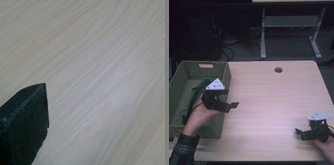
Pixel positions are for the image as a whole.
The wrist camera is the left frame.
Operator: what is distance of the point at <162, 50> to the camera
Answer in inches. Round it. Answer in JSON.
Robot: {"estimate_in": 12}
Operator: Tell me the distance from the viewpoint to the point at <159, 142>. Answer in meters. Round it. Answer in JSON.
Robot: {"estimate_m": 0.23}
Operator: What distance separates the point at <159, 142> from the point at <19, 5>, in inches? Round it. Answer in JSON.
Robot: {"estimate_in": 14}
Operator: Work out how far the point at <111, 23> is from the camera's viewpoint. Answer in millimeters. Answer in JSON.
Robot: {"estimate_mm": 355}
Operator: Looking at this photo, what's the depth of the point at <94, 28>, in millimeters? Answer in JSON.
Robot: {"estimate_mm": 350}
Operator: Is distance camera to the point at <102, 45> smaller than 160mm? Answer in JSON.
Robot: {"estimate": false}
